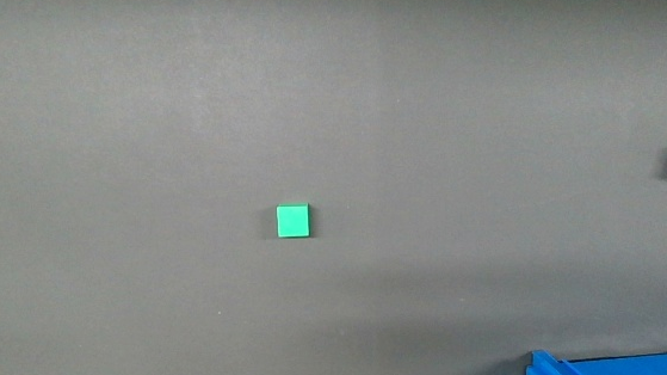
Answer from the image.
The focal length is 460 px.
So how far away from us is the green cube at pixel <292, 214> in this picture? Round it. Roughly 22 inches.
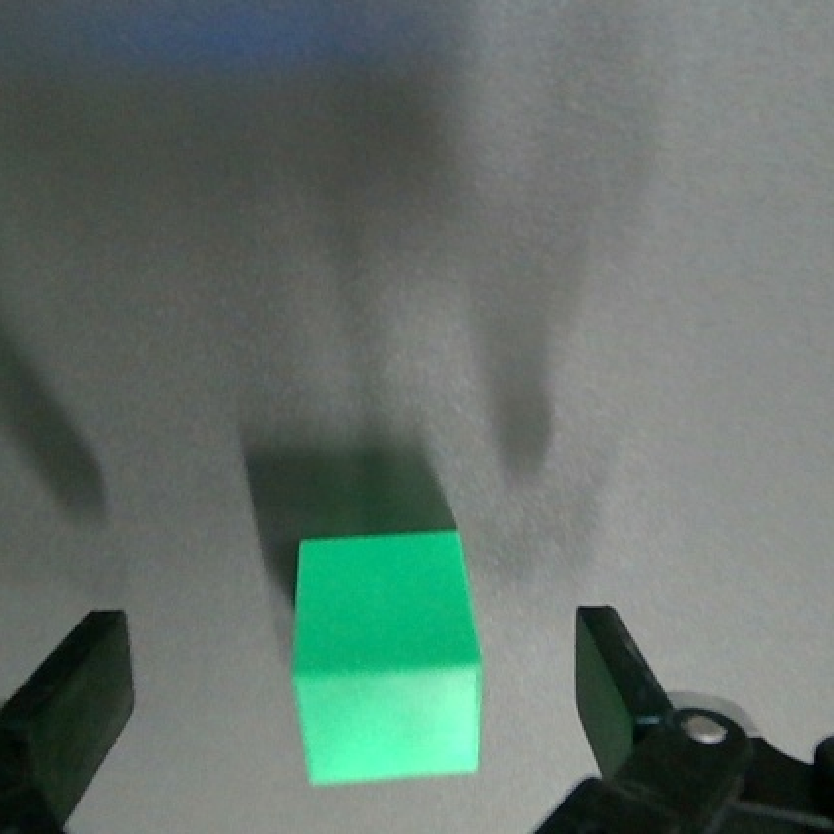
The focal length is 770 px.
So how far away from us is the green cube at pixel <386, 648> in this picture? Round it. Roughly 5 inches.
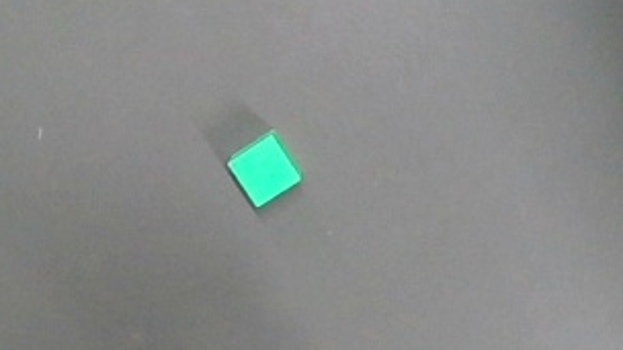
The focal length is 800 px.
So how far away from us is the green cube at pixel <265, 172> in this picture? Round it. Roughly 22 inches.
